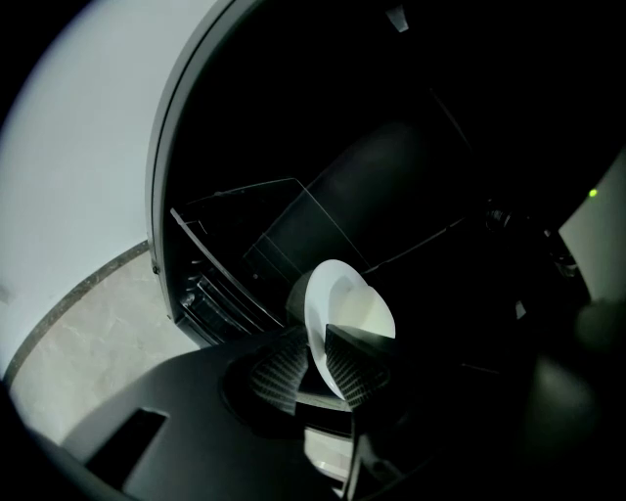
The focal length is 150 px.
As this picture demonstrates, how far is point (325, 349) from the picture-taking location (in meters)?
0.100

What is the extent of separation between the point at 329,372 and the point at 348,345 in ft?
0.152

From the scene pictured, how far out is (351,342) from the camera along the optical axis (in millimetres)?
71

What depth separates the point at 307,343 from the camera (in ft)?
0.321

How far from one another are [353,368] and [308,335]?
0.133 feet

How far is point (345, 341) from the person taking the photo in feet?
0.249

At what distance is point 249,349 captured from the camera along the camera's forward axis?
56mm

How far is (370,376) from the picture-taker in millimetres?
54

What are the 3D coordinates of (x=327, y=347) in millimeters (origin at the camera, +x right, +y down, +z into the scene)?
(9, 72, 99)

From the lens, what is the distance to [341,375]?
0.258 feet

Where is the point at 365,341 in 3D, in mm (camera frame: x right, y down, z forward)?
(26, 47, 67)

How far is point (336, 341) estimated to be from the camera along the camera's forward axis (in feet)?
0.280

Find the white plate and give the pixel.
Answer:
(348, 305)
